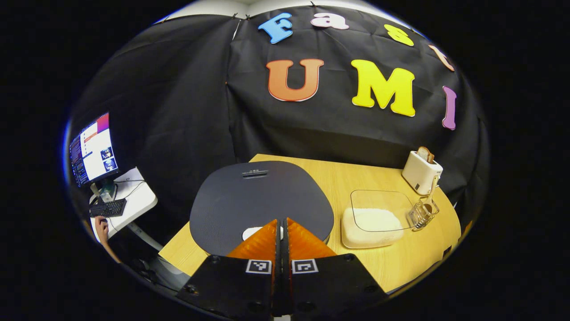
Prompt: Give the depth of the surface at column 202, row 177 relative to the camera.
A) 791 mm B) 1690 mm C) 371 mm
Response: A) 791 mm

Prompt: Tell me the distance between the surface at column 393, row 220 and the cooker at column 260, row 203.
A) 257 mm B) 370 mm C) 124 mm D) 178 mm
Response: B) 370 mm

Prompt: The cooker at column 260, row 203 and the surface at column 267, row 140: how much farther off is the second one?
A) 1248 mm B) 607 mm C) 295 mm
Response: B) 607 mm

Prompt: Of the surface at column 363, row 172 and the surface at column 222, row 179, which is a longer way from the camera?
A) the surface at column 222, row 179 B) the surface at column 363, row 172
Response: B) the surface at column 363, row 172

